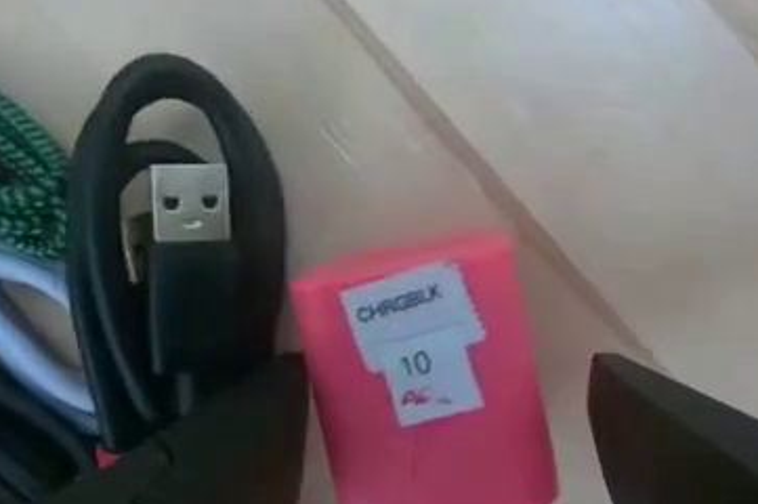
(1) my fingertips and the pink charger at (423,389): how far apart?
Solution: ~0.7 inches
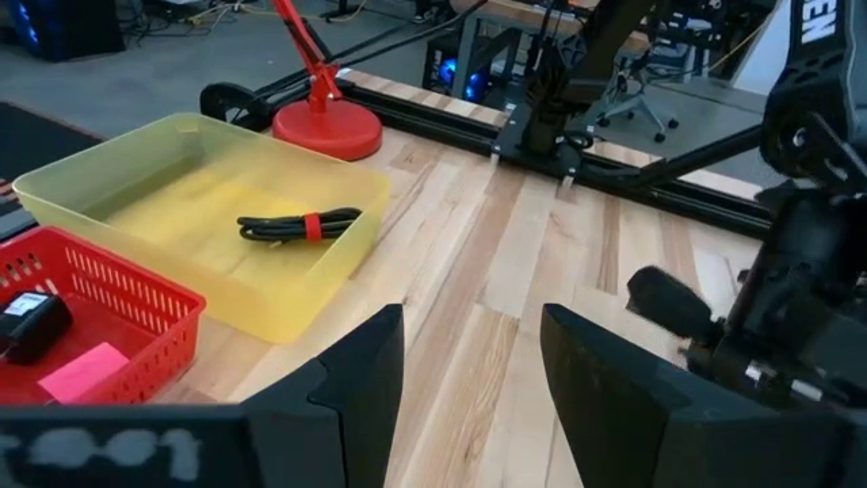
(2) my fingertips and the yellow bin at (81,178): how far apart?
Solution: ~16.9 inches
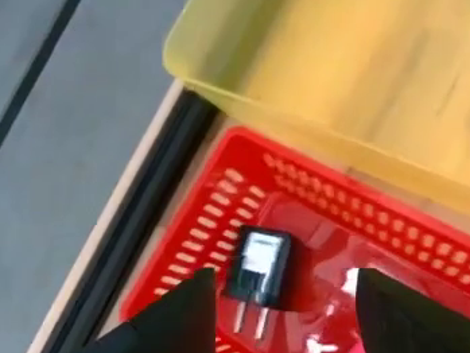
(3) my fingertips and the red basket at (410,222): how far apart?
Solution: ~3.4 inches
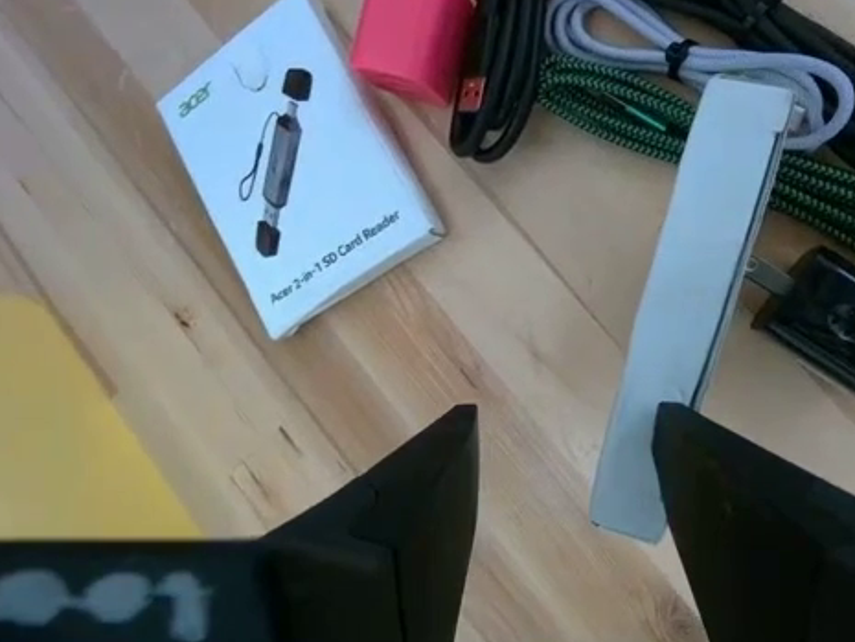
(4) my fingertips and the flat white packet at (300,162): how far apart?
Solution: ~7.3 inches
